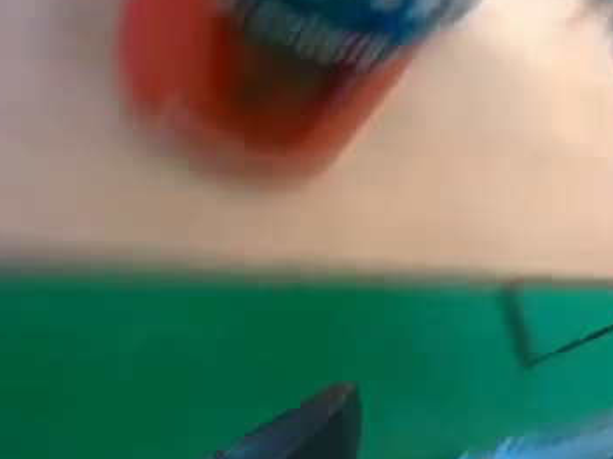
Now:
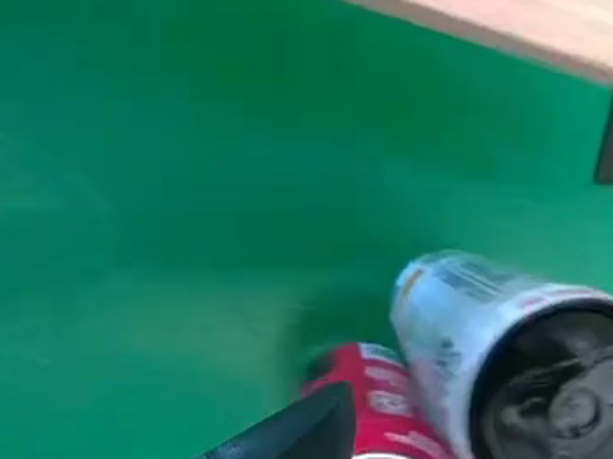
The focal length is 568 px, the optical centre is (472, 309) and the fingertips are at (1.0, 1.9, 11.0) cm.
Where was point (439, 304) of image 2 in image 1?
[563, 455]
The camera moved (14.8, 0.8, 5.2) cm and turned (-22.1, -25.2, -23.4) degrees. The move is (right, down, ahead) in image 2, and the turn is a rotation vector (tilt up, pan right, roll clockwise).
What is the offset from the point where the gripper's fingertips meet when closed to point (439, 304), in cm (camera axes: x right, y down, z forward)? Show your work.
In image 1: (563, 455)
Lens distortion: small
Without the rotation = (563, 455) rotated by (22.1, 25.2, 23.4) degrees = (812, 324)
Disparity in x = 812 - 439 = 373 px
Pixels from centre = 812 - 472 = 340 px
Depth = (focal length * move right - pixels from centre * move ahead) / disparity = (568 * 14.8 - 340 * 5.2) / 373 = (8406.4 - 1768) / 373 = 6638.4 / 373 = 17.8 cm
Right of the camera = (x - centre x) * depth / focal length = (439 - 472) * 17.8 / 568 = -1.0 cm
Down from the camera = (y - centre y) * depth / focal length = (304 - 309) * 17.8 / 568 = -0.2 cm
From the fingertips = (right, down, depth) - fingertips = (-1.0, -0.2, 17.8) - (1.0, 1.9, 11.0) = (-2.0, -2.1, 6.8) cm
Between the fingers? no
